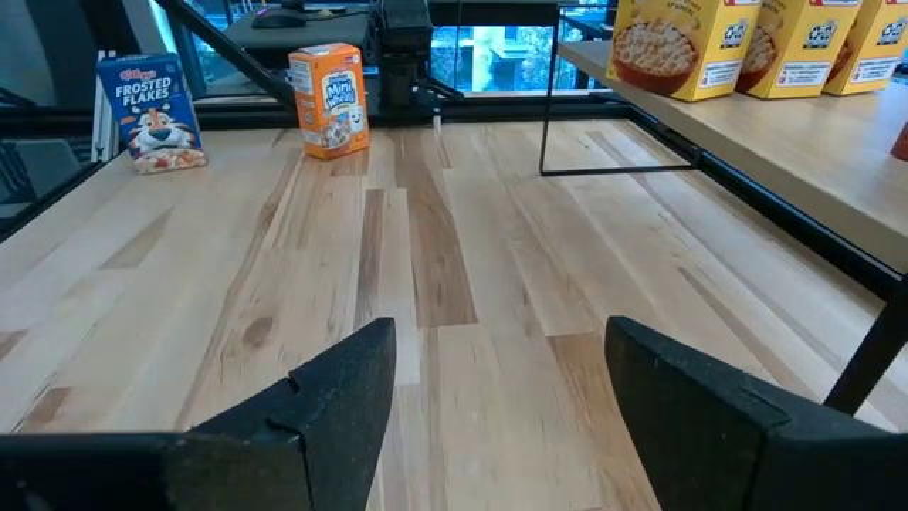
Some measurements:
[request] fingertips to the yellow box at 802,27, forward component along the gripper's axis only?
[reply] About 19.7 centimeters, forward only.
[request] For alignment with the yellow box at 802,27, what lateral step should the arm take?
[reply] Estimate: 18.6 centimeters to the right.
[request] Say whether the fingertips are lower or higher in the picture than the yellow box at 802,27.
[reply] The fingertips are lower in the picture.
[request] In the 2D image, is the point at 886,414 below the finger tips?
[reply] Yes.
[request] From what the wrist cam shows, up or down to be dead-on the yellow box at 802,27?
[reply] Up, in the image.
